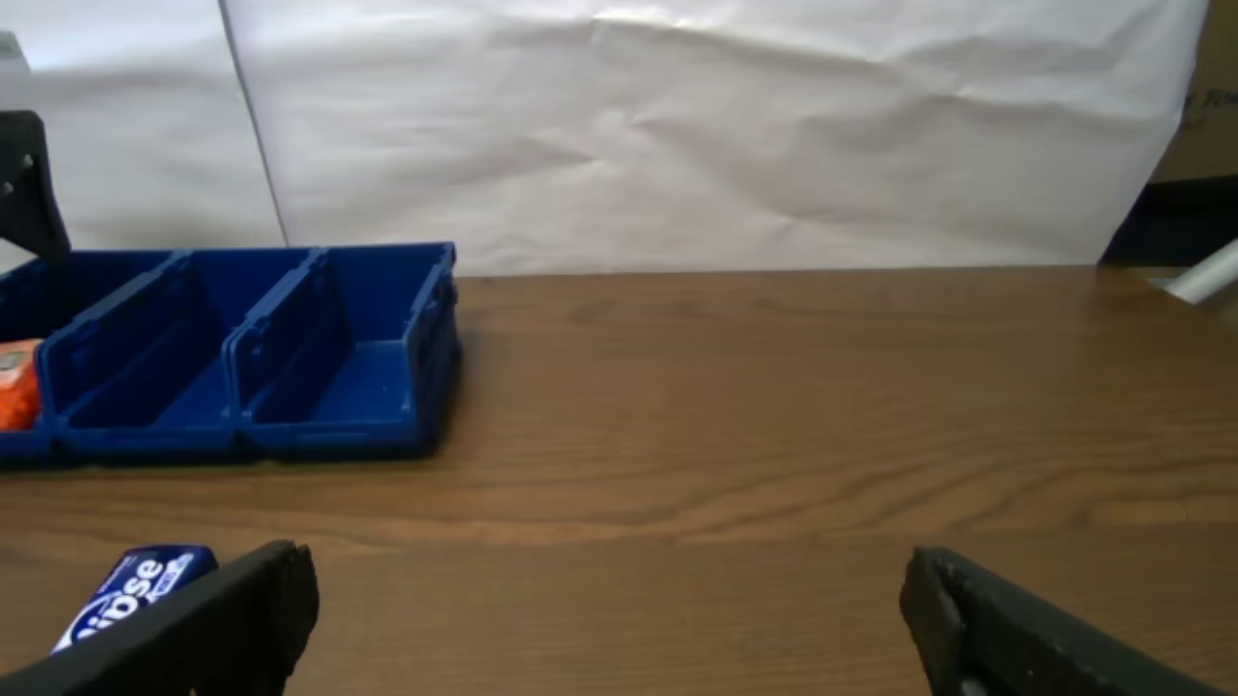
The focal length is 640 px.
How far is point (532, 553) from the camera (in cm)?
31.6
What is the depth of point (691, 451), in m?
0.387
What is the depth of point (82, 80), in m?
0.501
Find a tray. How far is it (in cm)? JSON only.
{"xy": [368, 358], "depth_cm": 47.5}
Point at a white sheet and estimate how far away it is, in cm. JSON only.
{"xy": [699, 134], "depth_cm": 54.9}
